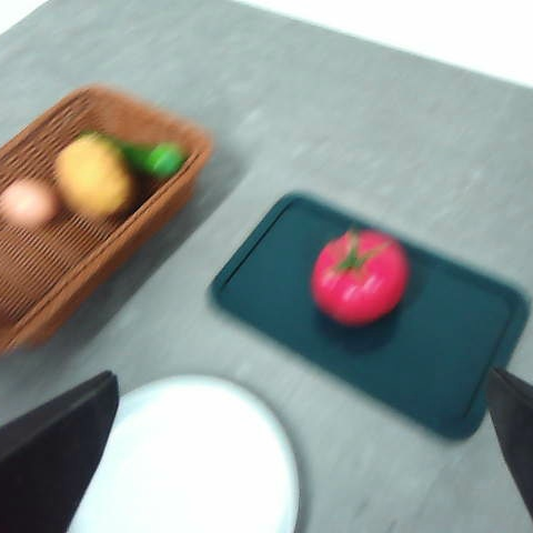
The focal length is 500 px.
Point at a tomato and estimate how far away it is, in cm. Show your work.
Location: (361, 271)
Edge pixels: (312, 278), (408, 278)
Span in the image = 408 - 312 = 96 px
Physical span ≈ 8.0 cm
Depth = focal length * physical span / span in the image = 500 * 8.0 / 96 = 41.7 cm
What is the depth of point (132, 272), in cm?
50.4
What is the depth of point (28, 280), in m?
0.50
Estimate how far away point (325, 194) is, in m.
0.54
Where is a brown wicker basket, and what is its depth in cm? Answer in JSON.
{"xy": [12, 282], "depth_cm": 49.9}
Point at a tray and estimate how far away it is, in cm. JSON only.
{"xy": [422, 360], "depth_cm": 43.2}
